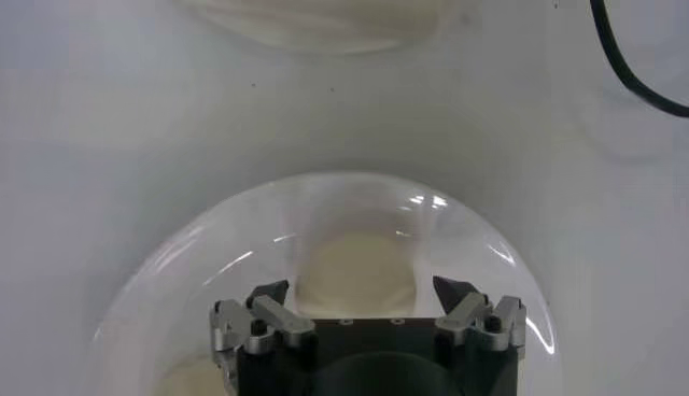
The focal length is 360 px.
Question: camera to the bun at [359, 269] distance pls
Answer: 23.4 cm.

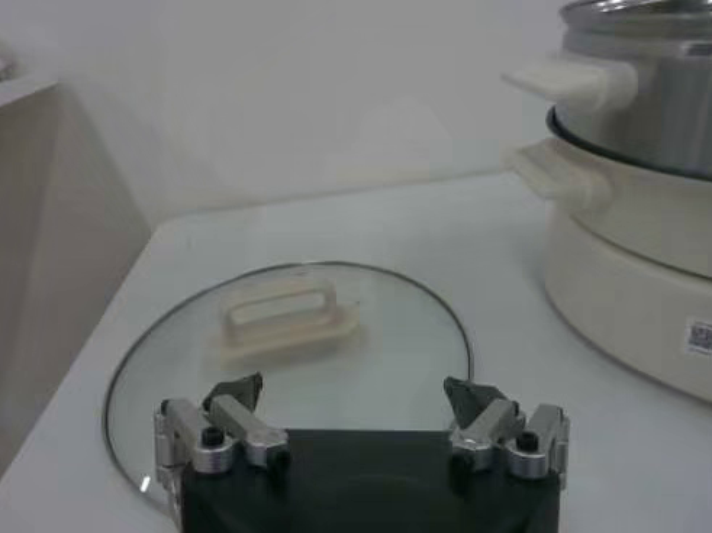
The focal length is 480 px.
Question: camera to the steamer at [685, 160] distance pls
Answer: 24.5 cm.

